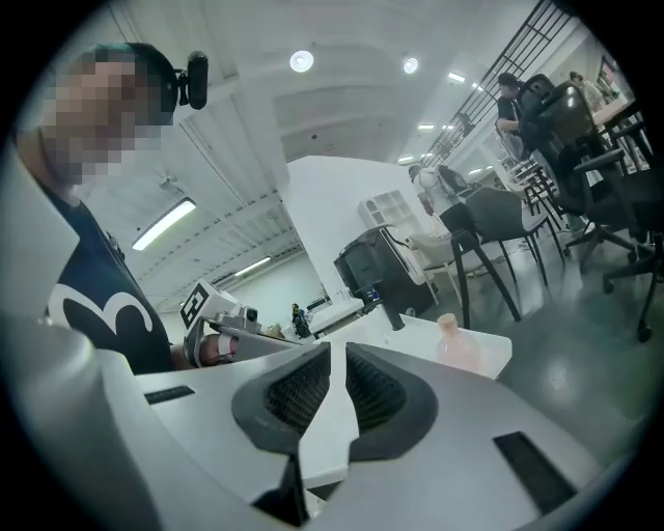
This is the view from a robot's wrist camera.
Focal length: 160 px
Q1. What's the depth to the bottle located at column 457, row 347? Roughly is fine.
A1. Around 20 centimetres

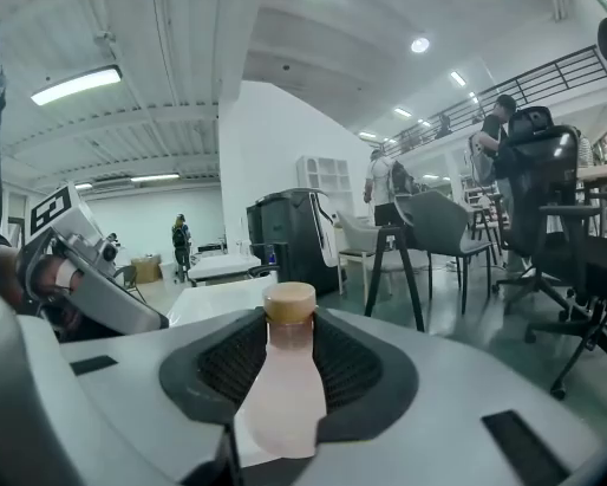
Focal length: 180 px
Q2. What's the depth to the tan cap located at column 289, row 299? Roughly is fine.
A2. Around 10 centimetres

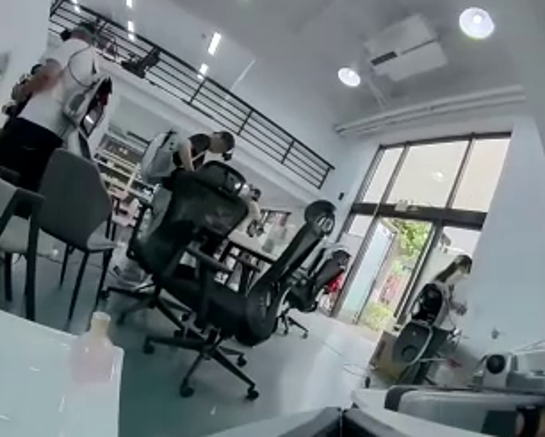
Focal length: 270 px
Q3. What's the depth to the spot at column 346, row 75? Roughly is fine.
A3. Around 563 centimetres

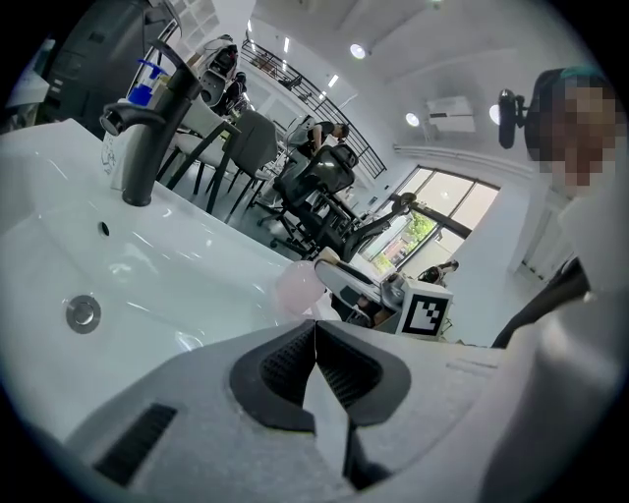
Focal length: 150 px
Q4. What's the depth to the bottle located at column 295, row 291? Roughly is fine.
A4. Around 22 centimetres

